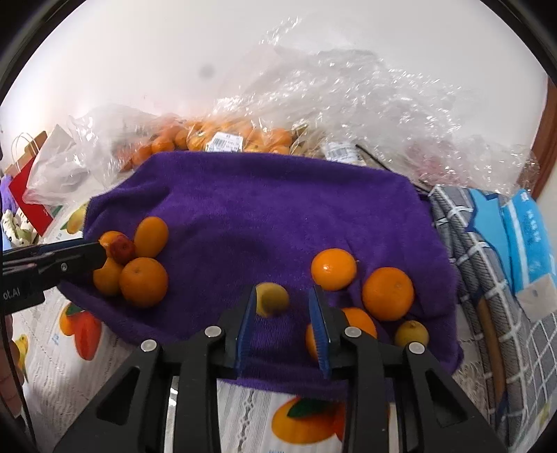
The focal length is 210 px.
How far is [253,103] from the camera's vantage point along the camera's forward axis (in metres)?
0.287

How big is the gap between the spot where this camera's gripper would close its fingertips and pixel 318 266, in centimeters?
3.8

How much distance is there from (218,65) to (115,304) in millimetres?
374

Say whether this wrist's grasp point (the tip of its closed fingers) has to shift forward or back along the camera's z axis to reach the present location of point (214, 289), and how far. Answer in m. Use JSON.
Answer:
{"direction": "forward", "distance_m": 0.032}

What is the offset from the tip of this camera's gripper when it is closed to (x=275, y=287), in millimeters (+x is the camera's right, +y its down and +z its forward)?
(-6, -2, 16)

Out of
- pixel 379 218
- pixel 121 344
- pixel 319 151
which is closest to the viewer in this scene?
pixel 121 344

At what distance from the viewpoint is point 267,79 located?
0.271 m

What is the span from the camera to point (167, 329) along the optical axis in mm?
136

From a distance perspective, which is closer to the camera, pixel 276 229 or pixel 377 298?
pixel 377 298

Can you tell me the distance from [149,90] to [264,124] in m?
0.287

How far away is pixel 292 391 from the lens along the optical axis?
0.105 metres

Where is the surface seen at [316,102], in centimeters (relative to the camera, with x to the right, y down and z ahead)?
(5.0, -19.3, 26.3)

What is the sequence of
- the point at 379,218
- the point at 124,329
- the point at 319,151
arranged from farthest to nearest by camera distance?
the point at 319,151
the point at 379,218
the point at 124,329

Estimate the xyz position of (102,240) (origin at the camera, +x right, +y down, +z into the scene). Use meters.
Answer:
(-0.174, 0.003, 0.153)

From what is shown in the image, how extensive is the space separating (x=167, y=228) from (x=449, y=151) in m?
0.398

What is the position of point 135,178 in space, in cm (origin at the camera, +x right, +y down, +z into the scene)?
(-17.9, -7.1, 20.9)

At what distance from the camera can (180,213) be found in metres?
0.212

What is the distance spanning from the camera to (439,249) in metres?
0.145

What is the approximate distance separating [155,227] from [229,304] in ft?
0.313

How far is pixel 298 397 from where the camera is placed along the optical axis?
114mm

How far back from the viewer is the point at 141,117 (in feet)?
0.787

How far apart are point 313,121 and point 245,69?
15.2cm

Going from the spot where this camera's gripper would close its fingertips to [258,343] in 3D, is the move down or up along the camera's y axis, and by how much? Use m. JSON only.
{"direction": "down", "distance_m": 0.037}

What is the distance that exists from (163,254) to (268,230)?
0.103m

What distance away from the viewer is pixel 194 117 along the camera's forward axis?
0.330 meters

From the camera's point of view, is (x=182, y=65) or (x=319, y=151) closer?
(x=319, y=151)

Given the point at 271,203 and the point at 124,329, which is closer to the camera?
the point at 124,329
